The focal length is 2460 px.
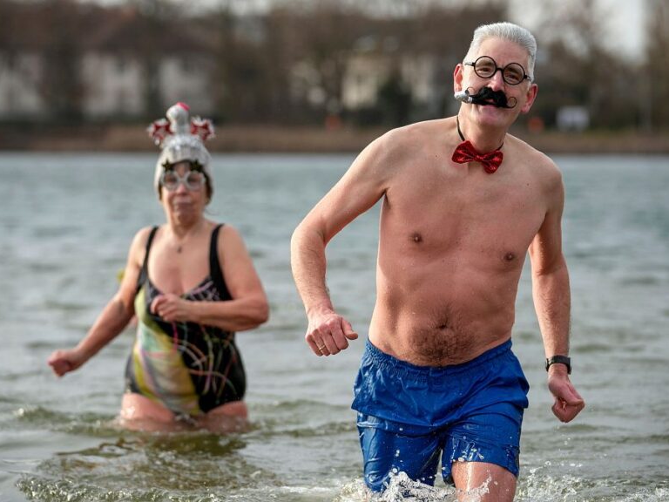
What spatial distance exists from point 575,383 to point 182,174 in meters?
5.86

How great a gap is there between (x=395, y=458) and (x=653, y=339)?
43.7 feet

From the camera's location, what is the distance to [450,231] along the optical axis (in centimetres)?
898

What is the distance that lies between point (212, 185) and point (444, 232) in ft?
16.0

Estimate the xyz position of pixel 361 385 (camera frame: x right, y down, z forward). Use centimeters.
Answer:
(10, 51, 931)

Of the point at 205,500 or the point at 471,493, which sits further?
the point at 205,500

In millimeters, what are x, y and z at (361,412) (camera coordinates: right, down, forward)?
(104, 611, 9298)

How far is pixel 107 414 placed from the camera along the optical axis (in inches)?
629

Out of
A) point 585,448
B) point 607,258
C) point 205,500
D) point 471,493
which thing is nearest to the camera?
point 471,493

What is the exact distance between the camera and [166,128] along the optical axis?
542 inches

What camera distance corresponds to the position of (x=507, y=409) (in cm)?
903

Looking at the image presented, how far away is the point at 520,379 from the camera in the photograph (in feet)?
30.4

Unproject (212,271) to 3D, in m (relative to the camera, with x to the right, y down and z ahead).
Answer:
(-0.64, 0.11, 12.92)

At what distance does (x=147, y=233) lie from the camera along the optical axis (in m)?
13.4

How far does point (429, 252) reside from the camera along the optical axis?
9.02 m

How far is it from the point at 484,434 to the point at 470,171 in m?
0.97

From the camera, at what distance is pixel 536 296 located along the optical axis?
970cm

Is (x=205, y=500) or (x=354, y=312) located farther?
(x=354, y=312)

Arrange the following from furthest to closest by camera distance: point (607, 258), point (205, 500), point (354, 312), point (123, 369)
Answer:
point (607, 258)
point (354, 312)
point (123, 369)
point (205, 500)

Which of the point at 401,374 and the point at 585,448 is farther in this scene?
the point at 585,448

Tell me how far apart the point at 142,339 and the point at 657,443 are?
133 inches

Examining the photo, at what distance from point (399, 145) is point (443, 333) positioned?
0.72 m

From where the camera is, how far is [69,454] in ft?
45.5
